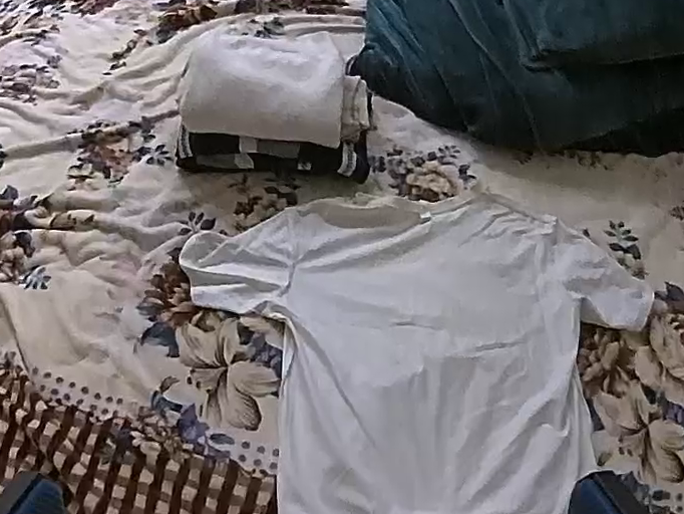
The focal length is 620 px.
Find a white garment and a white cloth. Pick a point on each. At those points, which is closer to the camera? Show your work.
White garment: at (433, 409), depth ~ 79.5 cm
White cloth: at (260, 86), depth ~ 93.3 cm
Compare the depths: 79.5 < 93.3
Closer to the camera: white garment
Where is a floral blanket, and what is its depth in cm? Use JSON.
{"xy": [32, 187], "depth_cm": 104.7}
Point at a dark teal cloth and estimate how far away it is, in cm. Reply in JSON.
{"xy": [438, 41], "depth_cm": 112.5}
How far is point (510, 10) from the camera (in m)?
1.076
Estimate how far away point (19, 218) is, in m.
1.003
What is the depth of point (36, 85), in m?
1.239
